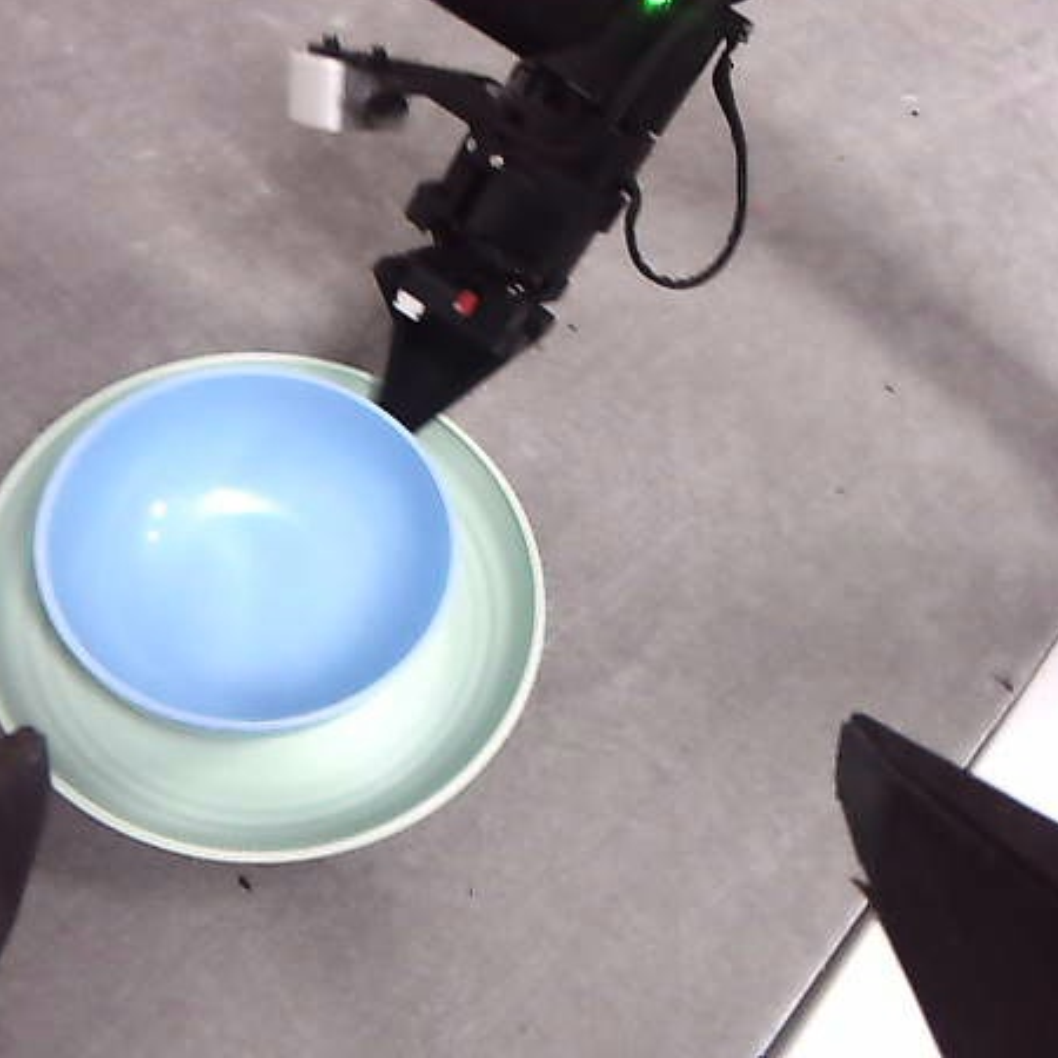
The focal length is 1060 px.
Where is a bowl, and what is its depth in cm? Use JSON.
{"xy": [243, 546], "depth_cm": 41.8}
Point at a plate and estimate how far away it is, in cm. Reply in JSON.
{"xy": [490, 635], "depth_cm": 39.2}
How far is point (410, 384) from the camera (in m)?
0.415
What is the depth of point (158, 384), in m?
0.377
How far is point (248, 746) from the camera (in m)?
0.353
